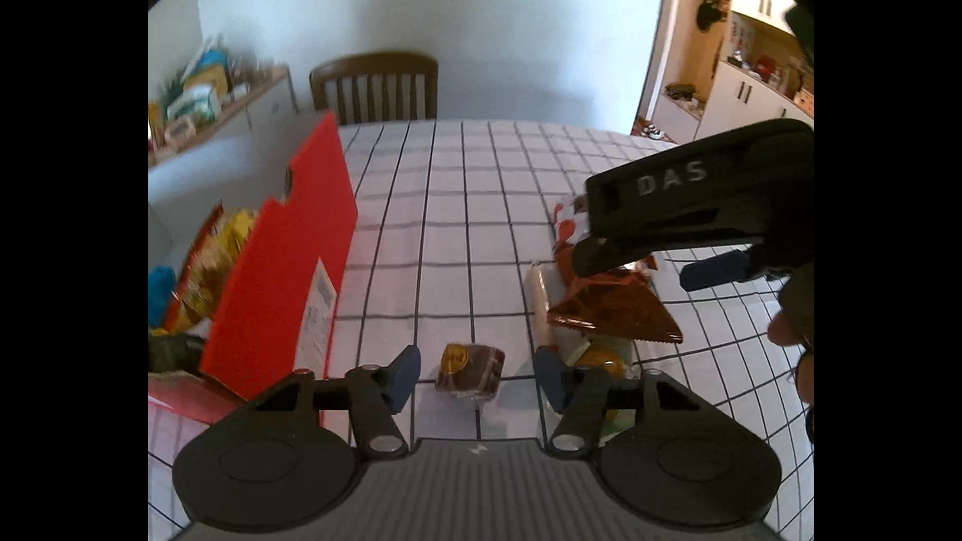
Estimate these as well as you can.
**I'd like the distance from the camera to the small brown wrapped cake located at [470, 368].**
0.160 meters

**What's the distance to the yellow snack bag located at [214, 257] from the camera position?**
0.123 meters

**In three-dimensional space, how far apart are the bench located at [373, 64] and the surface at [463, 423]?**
0.990 meters

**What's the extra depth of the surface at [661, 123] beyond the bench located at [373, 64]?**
1.420 meters

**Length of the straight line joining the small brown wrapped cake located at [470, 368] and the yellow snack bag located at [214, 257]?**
0.154 meters

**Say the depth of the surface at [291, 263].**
0.141 meters

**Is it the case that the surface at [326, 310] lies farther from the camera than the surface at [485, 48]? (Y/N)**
N

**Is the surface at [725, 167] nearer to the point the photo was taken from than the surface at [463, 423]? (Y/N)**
Y

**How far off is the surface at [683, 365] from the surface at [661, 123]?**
2.868 meters

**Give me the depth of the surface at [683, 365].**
0.184 meters

